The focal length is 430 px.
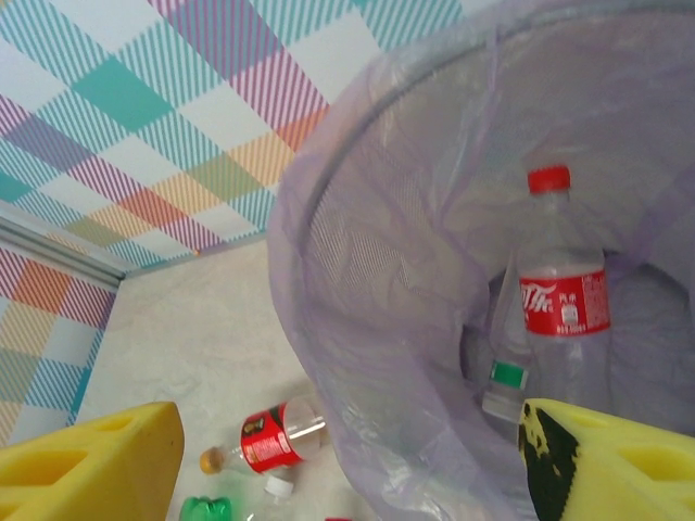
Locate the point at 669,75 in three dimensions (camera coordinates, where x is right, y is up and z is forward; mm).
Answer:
(171, 98, 221)

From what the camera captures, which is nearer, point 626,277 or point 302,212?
point 302,212

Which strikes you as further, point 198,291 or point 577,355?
point 198,291

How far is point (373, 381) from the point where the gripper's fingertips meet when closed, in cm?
9.0

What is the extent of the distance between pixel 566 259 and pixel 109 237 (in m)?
0.804

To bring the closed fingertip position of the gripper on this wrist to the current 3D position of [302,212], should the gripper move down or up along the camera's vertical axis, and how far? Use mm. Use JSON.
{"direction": "up", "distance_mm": 63}

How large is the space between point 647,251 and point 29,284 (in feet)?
3.243

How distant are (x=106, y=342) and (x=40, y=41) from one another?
58.1 cm

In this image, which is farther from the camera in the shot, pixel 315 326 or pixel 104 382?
pixel 104 382

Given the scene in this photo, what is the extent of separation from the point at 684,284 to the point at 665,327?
41 mm

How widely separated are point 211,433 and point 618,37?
0.625 meters

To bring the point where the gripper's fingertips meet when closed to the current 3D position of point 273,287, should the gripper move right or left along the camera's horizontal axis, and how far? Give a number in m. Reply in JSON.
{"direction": "left", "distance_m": 0.037}

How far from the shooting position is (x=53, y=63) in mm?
480

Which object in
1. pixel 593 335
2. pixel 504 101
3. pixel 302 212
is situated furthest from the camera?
pixel 593 335

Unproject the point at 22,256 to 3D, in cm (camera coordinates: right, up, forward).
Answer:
(-62.3, 1.0, 82.2)

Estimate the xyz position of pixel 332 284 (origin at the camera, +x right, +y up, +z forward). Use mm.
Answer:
(-6, -14, 260)

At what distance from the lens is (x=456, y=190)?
32.4 cm

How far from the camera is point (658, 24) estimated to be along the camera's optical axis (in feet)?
0.695

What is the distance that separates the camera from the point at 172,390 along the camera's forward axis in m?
0.689

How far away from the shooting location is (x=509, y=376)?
396mm

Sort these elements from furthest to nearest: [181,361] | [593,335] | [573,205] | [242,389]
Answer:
1. [181,361]
2. [242,389]
3. [573,205]
4. [593,335]

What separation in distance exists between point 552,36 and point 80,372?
98.2 centimetres

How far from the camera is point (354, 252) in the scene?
285mm

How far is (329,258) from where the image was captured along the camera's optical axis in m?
0.260

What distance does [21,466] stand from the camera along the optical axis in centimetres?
6.8

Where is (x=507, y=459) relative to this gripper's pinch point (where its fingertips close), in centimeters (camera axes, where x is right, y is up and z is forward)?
(6.1, -4.0, 6.8)

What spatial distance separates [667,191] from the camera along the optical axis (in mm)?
294
